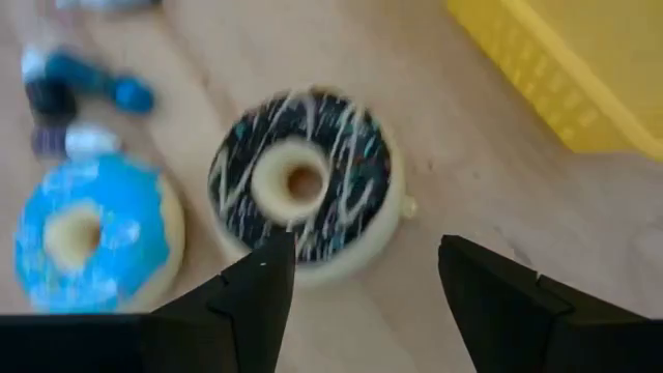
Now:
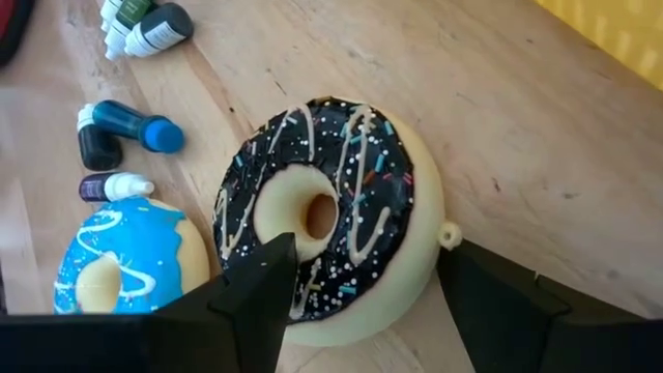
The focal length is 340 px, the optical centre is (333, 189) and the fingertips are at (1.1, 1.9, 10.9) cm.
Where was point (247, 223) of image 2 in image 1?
[244, 185]
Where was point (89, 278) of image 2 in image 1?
[60, 229]
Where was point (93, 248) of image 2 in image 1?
[65, 201]
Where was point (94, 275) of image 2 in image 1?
[66, 226]
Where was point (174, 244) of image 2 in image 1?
[156, 199]
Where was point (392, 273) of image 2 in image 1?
[370, 232]
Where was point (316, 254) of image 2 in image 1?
[307, 215]
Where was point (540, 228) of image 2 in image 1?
[457, 197]
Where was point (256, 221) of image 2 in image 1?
[253, 184]
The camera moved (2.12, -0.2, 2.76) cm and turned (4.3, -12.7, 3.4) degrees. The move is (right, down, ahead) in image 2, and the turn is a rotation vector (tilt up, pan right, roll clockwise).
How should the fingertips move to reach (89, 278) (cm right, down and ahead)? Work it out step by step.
Same point in image 1: (60, 229)
Lens distortion: small
Without the rotation = (60, 229) rotated by (-4.3, 12.7, -3.4) degrees = (167, 260)
Shift in x = 167 - 89 = 78 px
Pixels from centre = 167 - 333 = -166 px
Depth = (focal length * move right - pixels from centre * move ahead) / shift = (340 * 2.12 - (-166) * 2.76) / 78 = (720.8 - (-458.16)) / 78 = 1178.96 / 78 = 15.1 cm
Right of the camera: about -11.0 cm
Down from the camera: about 4.0 cm
From the fingertips = (right, down, depth) - fingertips = (-11.0, 4.0, 15.1) - (1.1, 1.9, 10.9) = (-12.1, 2.1, 4.2) cm
Between the fingers? no
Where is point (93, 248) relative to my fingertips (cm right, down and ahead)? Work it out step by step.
Same point in image 1: (65, 201)
Lens distortion: small
Without the rotation = (65, 201) rotated by (-4.3, 12.7, -3.4) degrees = (171, 235)
Shift in x = 171 - 93 = 78 px
Pixels from centre = 171 - 333 = -162 px
Depth = (focal length * move right - pixels from centre * move ahead) / shift = (340 * 2.12 - (-162) * 2.76) / 78 = (720.8 - (-447.12)) / 78 = 1167.92 / 78 = 15.0 cm
Right of the camera = (x - centre x) * depth / focal length = (93 - 333) * 15.0 / 340 = -10.6 cm
Down from the camera = (y - centre y) * depth / focal length = (248 - 189) * 15.0 / 340 = 2.6 cm
From the fingertips = (right, down, depth) - fingertips = (-10.6, 2.6, 15.0) - (1.1, 1.9, 10.9) = (-11.7, 0.7, 4.1) cm
Between the fingers? no
